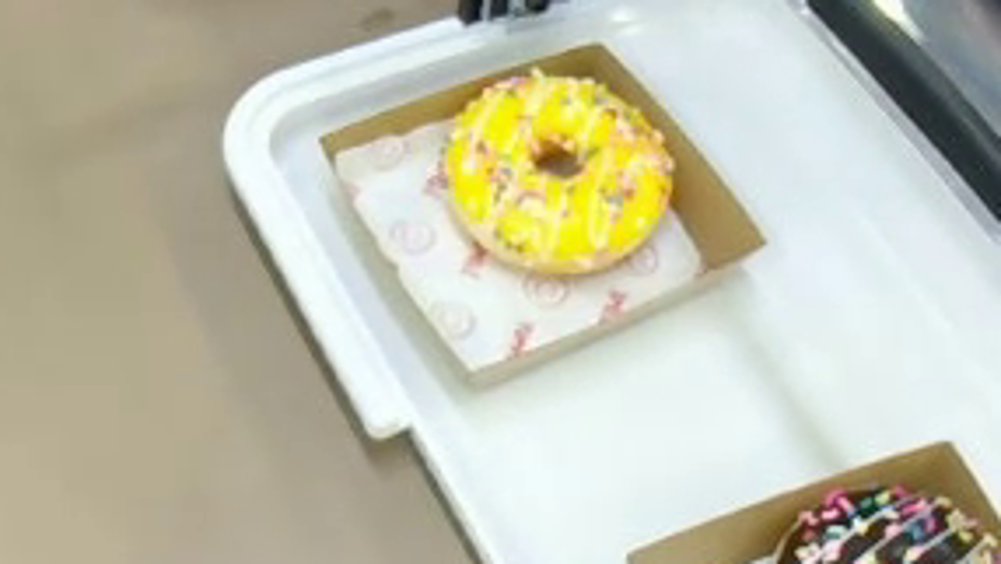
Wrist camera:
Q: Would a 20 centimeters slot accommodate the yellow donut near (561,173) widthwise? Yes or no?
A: yes
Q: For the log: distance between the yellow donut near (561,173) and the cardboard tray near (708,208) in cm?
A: 6.4
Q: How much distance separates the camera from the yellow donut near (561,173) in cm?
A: 52.0
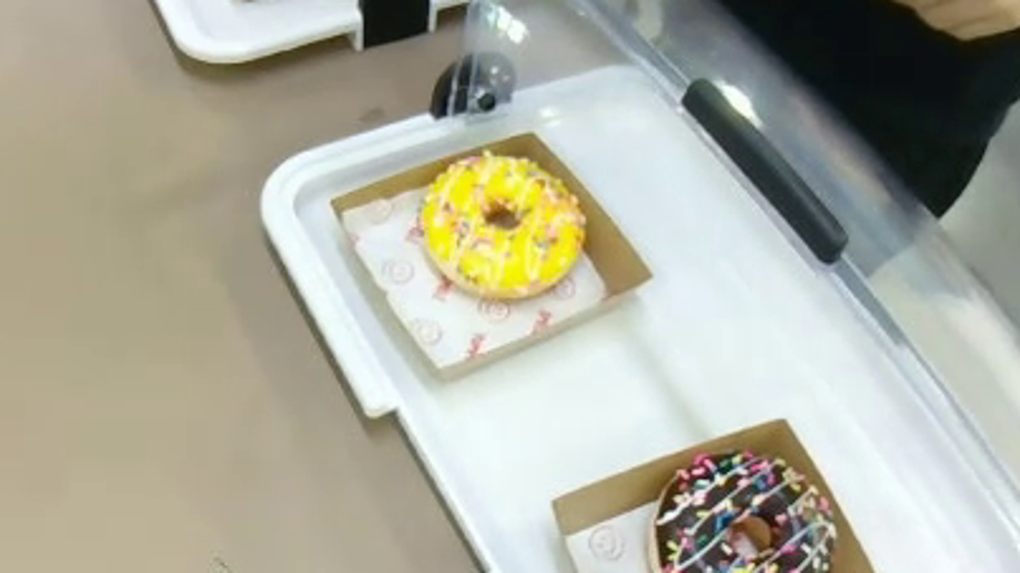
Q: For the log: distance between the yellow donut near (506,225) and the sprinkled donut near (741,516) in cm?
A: 21.0
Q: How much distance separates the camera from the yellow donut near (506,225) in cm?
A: 51.9
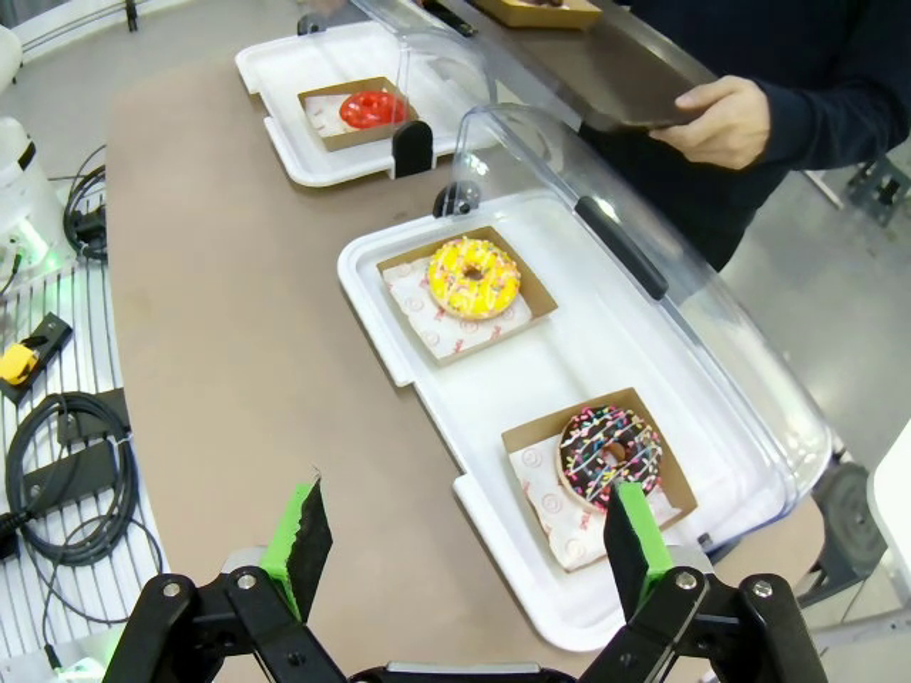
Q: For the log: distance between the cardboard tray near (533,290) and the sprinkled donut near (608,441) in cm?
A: 18.0
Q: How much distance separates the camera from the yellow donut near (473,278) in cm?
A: 51.8
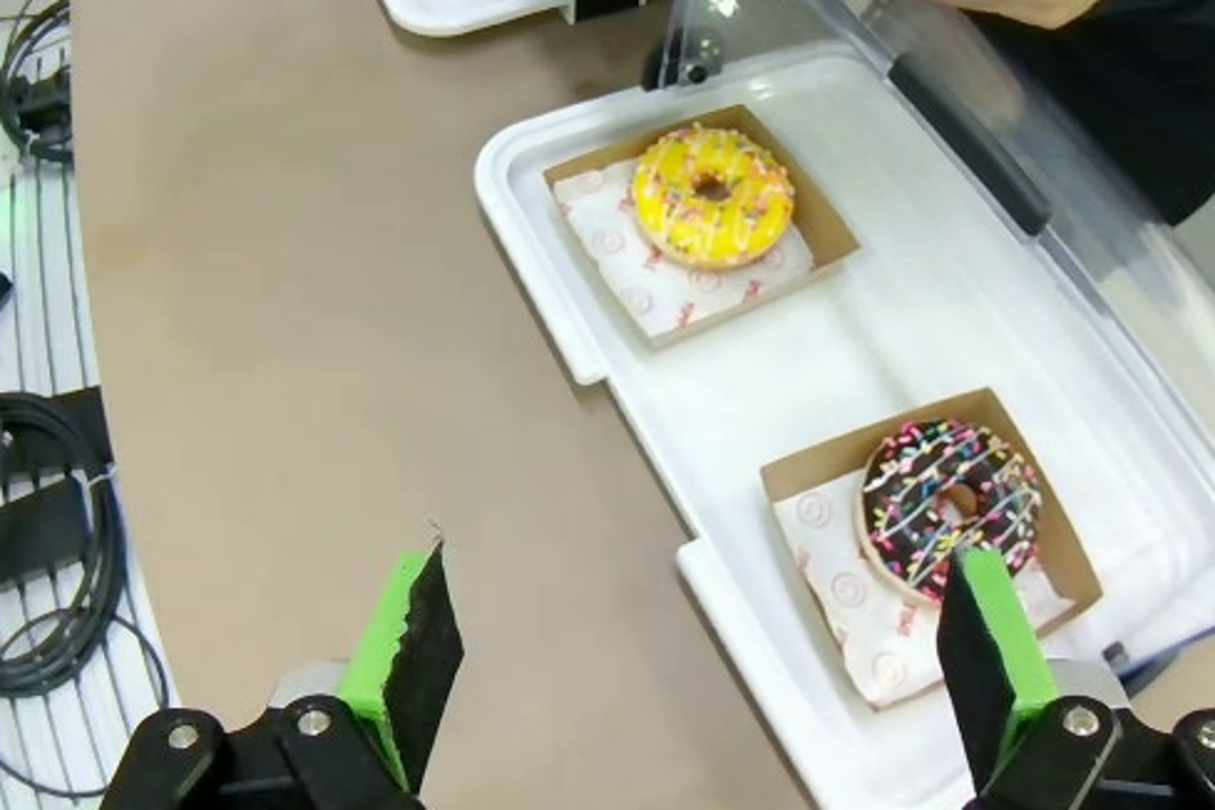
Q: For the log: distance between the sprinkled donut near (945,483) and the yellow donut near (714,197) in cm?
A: 21.0
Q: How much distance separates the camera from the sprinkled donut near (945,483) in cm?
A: 42.5
